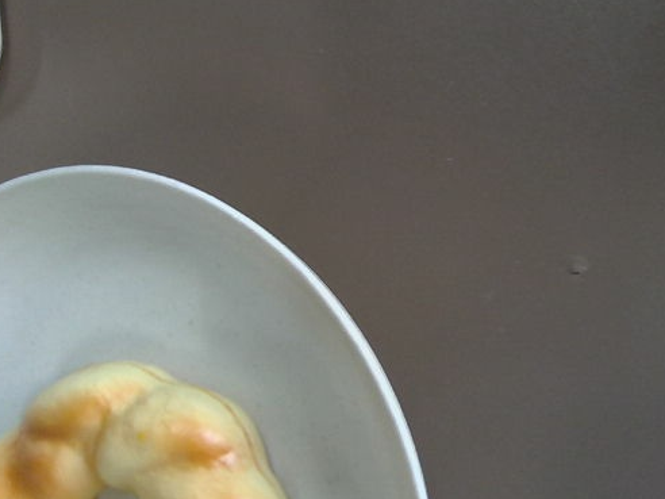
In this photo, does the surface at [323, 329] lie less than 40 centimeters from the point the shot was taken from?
Yes.
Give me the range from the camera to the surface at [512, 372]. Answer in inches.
About 8.9 inches.
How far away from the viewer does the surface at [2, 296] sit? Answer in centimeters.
About 19.8 centimeters.
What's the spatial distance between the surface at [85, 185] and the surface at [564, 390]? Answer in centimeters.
About 17.0 centimeters.
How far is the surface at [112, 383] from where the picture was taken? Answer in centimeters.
About 18.1 centimeters.
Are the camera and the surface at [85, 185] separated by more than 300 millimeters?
No.
